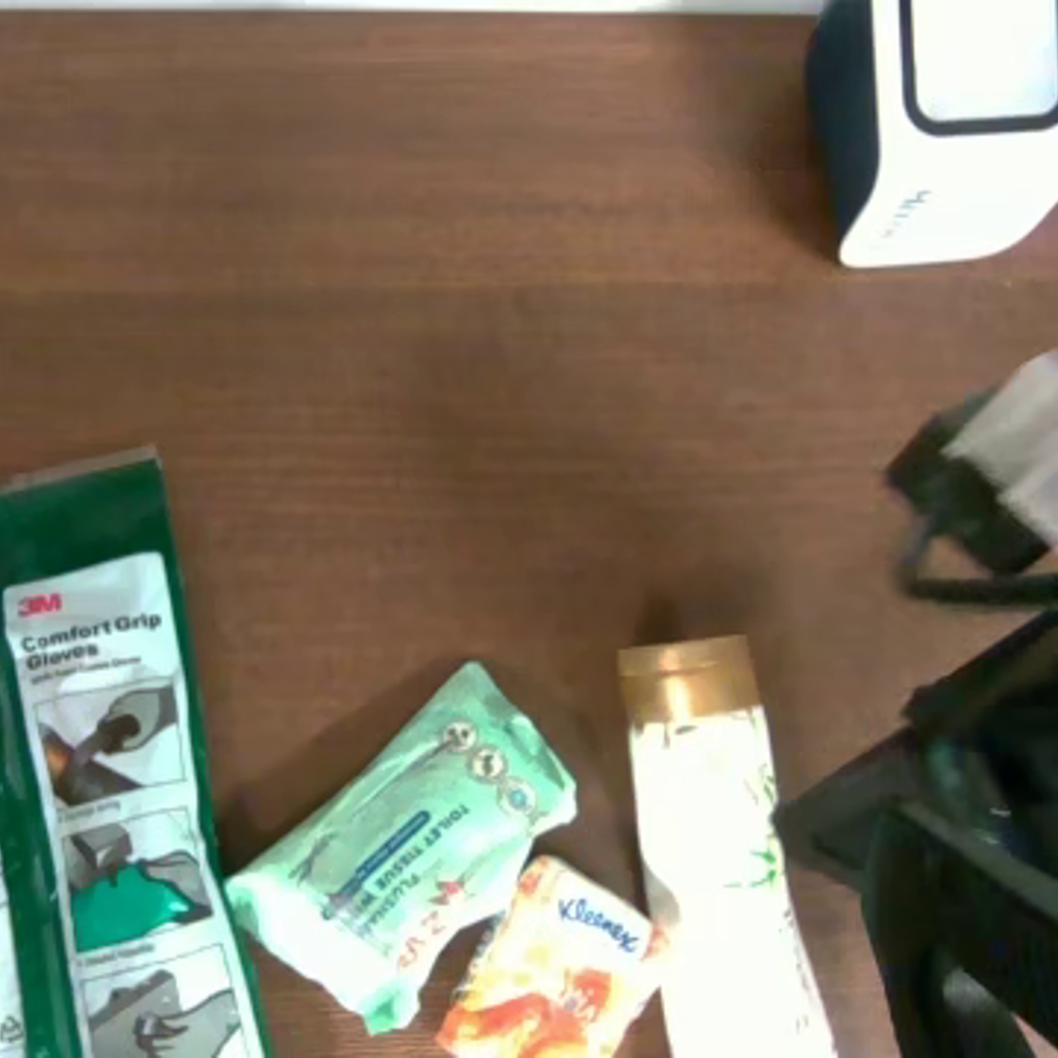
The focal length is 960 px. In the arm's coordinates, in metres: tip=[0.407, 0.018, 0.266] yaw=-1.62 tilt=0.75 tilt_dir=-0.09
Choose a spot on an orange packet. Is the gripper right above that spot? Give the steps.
Orange packet: at (553, 994)
Where the gripper would land: (366, 830)
Gap right in the image ≈ 0.066 m
Gap up in the image ≈ -0.053 m
Image right, in the arm's axes = (cos(yaw), sin(yaw)) = (cos(-1.62), sin(-1.62)) = (-0.049, -0.999)
Image up, in the arm's axes = (-sin(yaw), cos(yaw)) = (0.999, -0.049)
Move = gap right · image right + gap up · image up = 0.066 · (-0.049, -0.999) + (-0.053) · (0.999, -0.049) = (-0.056, -0.063) m
Target = tip + move = (0.407, 0.018) + (-0.056, -0.063) = (0.351, -0.045) m
Distance to move = √((-0.056)² + (-0.063)²) = 0.084 m
Lined up (within 0.02 m)? 0.084 ≥ 0.02, so no
